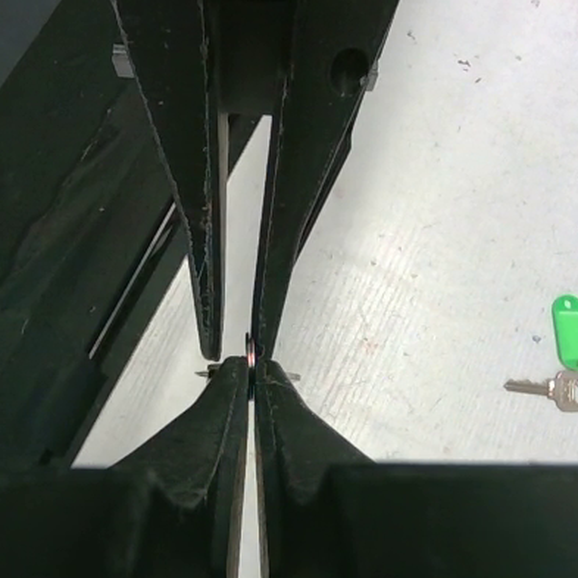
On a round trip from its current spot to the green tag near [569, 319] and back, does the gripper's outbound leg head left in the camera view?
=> no
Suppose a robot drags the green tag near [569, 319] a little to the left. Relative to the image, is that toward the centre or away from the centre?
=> toward the centre
